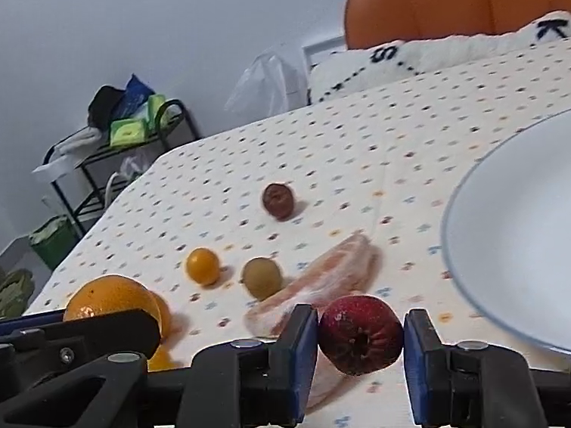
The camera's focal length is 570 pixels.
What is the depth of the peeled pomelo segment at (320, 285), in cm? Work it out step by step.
Real span ≈ 8.4 cm
Opposite edges: (250, 332), (373, 250)
Span in pixels = √((373 − 250)² + (332 − 250)²) = 148 px
Depth = focal length × real span ÷ span in pixels = 570 × 8.4 ÷ 148 = 32.4 cm
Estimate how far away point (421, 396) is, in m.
0.097
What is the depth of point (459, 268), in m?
0.245
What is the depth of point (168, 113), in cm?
193.6
